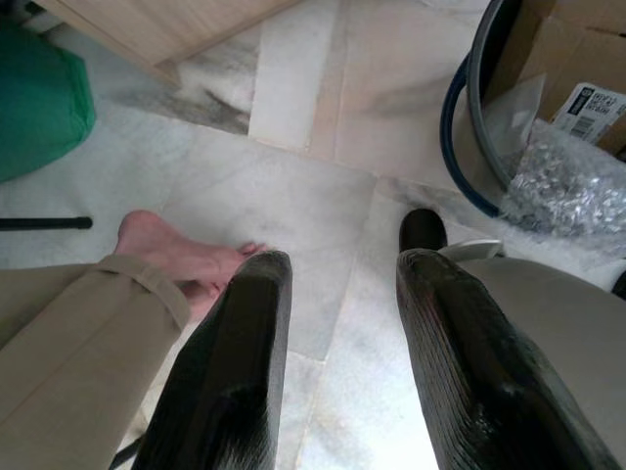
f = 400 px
distance camera to the spot at pixel (311, 254) (centimetres): 63
direct distance the spot at pixel (324, 372)–the spot at pixel (478, 35) (centimetres): 50
viewer distance to the spot at pixel (377, 166) (centimetres): 61
depth order the spot at pixel (324, 372) vs the spot at pixel (592, 77) - farther: spot at pixel (324, 372)
the spot at pixel (478, 35)/the spot at pixel (186, 181) closer to camera: spot at pixel (478, 35)
